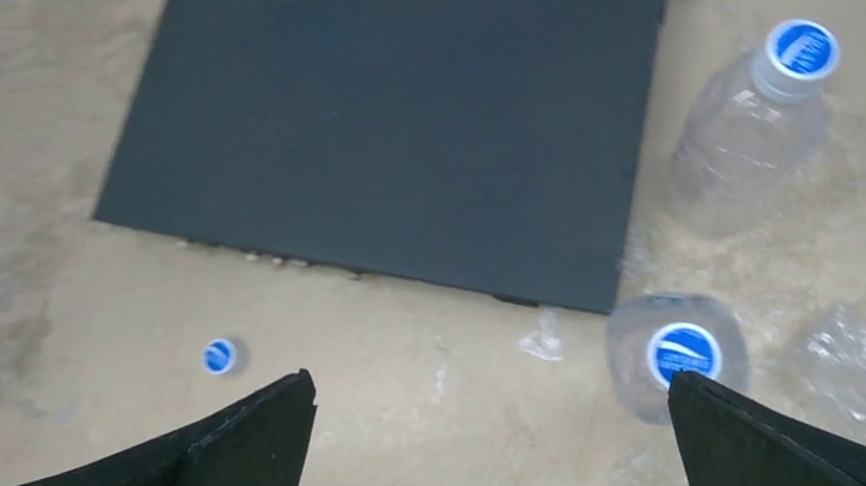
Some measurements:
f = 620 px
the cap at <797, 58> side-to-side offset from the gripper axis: Right by 13 centimetres
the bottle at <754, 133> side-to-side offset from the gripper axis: Right by 13 centimetres
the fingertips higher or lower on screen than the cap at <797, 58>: Lower
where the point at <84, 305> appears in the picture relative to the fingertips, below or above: Above
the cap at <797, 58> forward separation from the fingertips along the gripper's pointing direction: 16 centimetres
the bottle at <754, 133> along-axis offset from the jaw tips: 18 centimetres
